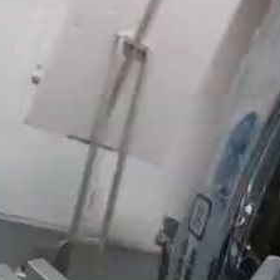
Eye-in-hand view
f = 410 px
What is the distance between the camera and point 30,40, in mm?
That's 3162 millimetres.
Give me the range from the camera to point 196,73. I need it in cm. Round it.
Looks like 153 centimetres.
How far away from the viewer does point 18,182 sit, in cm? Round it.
Point 18,182 sits about 312 centimetres away.
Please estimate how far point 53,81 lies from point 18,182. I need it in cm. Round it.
~200 centimetres
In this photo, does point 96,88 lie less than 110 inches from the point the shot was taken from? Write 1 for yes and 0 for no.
1
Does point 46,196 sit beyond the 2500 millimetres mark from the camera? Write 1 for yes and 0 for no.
1
